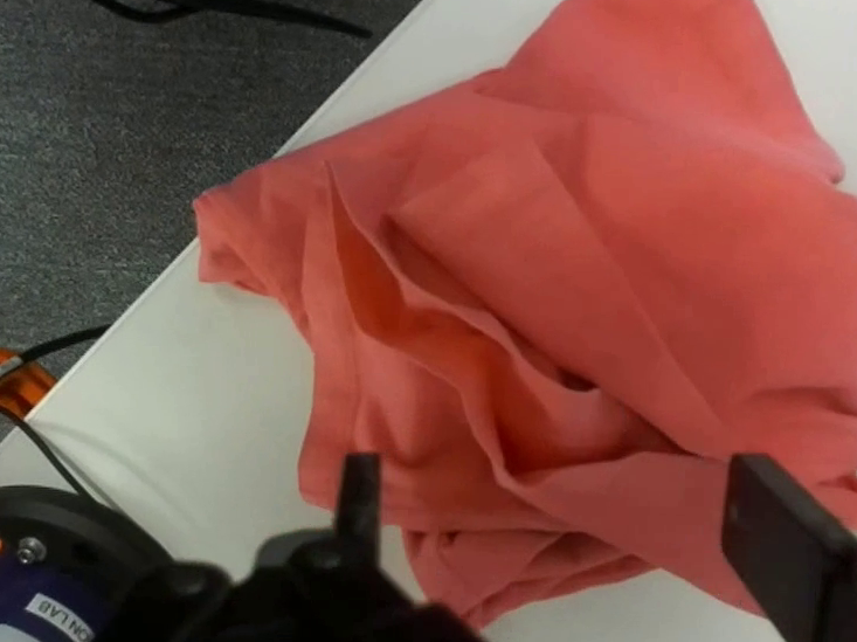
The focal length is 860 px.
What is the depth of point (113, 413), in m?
0.425
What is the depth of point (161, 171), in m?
1.182
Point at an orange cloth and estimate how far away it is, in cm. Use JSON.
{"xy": [575, 266], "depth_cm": 25.4}
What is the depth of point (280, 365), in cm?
39.7
